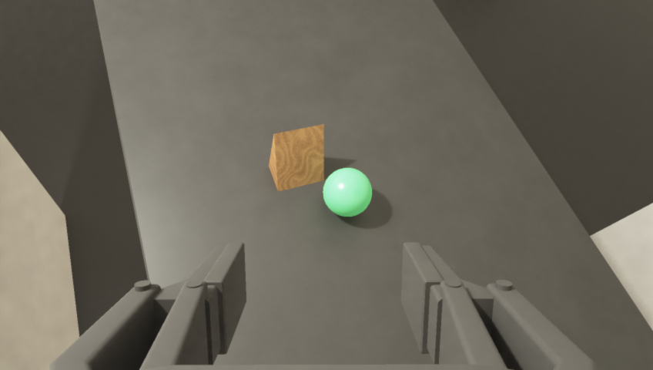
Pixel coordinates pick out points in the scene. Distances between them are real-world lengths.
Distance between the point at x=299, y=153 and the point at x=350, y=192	7.9 centimeters
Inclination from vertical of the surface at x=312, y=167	29 deg
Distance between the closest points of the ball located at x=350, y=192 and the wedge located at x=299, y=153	1.8 centimeters
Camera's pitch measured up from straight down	32 deg
